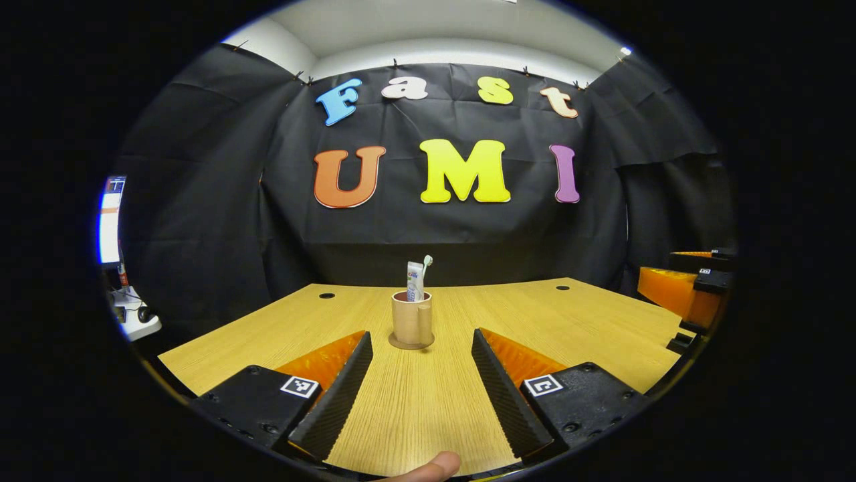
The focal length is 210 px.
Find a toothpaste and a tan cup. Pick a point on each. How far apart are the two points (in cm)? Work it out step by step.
Toothpaste: at (417, 290), depth ≈ 35.3 cm
Tan cup: at (411, 337), depth ≈ 34.3 cm
Difference in the image plane ≈ 9.7 cm
Depth difference = 35.3 − 34.3 = 1.0 cm
Total distance = √(difference in the image plane² + depth difference²) = √(9.7² + 1.0²) = 9.8 cm
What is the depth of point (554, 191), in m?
0.728
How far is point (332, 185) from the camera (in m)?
0.713
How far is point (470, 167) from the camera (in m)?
0.744
